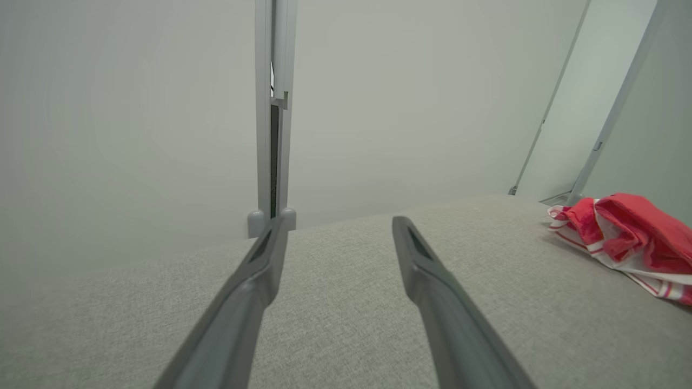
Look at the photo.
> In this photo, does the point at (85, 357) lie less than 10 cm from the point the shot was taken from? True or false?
false
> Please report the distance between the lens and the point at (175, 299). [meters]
0.209 m
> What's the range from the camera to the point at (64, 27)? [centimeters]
34.3 cm
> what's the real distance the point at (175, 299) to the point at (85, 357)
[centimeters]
6.3 cm
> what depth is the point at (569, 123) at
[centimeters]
107.6 cm
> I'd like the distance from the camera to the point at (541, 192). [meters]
1.215 m
